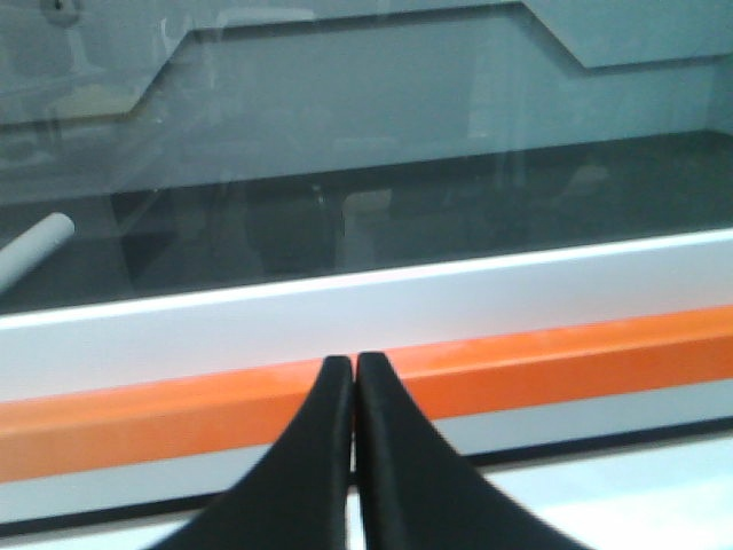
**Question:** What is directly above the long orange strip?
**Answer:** A wide white band

**Question:** For this photo, is the spot at pixel [103, 444] or the white tube located at [34, 246] closer to the camera? Answer in a sentence.
**Answer:** The nearer one is the spot at pixel [103, 444].

**Question:** Work out how far the white tube located at [34, 246] is from the spot at pixel [700, 109]. Tell me briefly.
**Answer:** Looks like 1.056m.

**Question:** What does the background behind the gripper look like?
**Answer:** It is a dark, glassy panel above white and orange horizontal bands.

**Question:** What's the camera depth reading for the spot at pixel [348, 392]? Tell me briefly.
**Answer:** Somewhere near 0.098m.

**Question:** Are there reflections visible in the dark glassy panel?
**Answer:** Yes, faint reflections can be seen in it.

